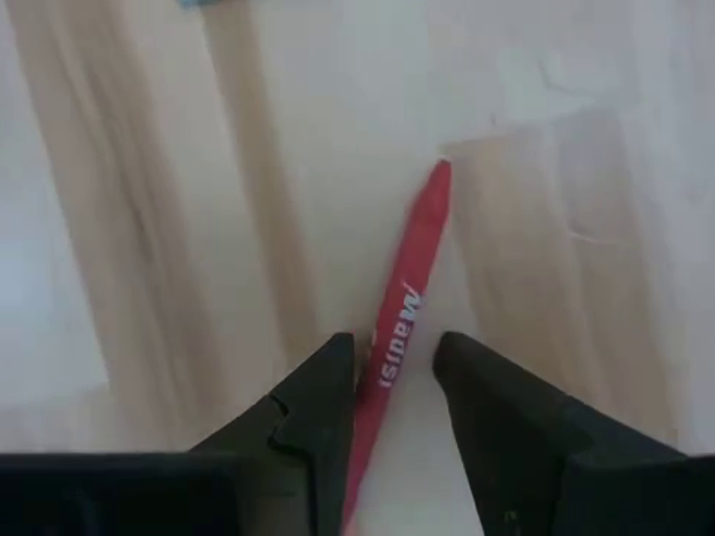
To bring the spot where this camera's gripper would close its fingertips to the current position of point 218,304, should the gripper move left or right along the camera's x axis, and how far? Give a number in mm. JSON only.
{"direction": "left", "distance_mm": 38}

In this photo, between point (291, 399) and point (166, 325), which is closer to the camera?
point (291, 399)

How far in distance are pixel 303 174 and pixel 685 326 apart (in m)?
0.079

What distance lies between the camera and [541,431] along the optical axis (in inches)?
2.54

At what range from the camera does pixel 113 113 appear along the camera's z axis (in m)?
0.091

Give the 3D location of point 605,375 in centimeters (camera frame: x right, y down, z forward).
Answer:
(4.9, 2.1, 9.5)

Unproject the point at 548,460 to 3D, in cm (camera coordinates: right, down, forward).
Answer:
(2.5, 2.5, 6.2)

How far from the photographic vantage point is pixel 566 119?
89 millimetres

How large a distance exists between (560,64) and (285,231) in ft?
0.194

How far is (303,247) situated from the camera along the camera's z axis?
3.66 inches

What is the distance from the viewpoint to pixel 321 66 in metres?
0.089

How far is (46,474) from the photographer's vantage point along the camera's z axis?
0.114 ft

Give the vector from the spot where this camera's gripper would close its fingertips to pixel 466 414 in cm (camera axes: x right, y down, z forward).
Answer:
(1.0, 0.9, -1.9)

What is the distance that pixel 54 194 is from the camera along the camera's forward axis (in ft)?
0.306

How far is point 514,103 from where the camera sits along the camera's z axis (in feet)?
0.291

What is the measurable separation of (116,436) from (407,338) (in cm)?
6.4

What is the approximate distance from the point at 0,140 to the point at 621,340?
0.126 m

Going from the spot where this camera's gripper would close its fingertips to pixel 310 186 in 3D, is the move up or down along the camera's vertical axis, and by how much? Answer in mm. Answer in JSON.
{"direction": "up", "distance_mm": 34}

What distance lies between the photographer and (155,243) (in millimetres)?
94

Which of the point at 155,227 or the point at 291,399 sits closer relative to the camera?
the point at 291,399

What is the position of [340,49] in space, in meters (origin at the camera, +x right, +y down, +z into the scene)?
(-0.003, -0.040, 0.088)

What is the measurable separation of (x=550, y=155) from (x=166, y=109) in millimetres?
72

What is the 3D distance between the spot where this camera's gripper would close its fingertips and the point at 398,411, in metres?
0.015

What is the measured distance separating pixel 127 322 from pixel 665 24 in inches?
4.53
